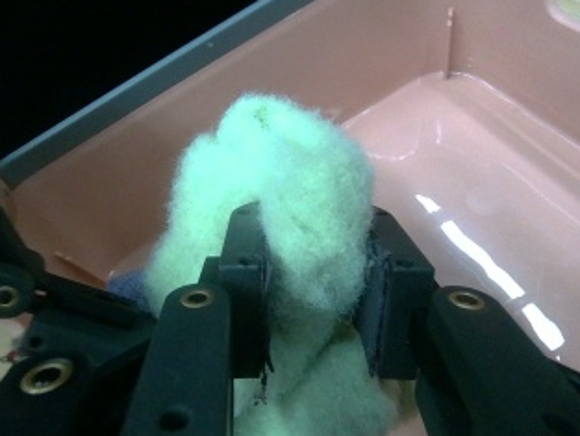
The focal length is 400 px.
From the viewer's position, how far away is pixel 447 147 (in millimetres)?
212

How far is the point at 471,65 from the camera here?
224mm

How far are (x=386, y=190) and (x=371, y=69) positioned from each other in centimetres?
6.7

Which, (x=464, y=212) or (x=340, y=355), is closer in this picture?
(x=340, y=355)

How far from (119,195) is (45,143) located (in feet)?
0.14

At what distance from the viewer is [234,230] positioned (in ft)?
0.28

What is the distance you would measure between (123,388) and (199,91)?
147mm

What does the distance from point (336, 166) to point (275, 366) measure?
0.05m

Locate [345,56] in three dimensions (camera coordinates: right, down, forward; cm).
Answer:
(2.8, -8.2, 20.6)

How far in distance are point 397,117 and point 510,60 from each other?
0.06 meters

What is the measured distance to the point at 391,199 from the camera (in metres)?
0.20

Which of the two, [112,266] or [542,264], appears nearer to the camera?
[542,264]

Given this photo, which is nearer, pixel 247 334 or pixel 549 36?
pixel 247 334

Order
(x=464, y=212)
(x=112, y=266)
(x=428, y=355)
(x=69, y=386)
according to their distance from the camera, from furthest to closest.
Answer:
(x=112, y=266), (x=464, y=212), (x=428, y=355), (x=69, y=386)

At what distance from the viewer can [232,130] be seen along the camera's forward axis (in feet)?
0.30

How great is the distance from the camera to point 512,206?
0.19 m

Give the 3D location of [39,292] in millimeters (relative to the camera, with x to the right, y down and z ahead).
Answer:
(-52, 15, 80)

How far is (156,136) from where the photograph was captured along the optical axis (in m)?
0.19

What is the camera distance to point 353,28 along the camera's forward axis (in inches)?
7.77

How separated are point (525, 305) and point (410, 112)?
0.380 ft

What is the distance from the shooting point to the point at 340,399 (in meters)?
0.09

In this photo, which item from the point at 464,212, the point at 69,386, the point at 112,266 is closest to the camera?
the point at 69,386

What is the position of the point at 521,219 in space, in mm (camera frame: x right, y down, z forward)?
(103, 1, 184)
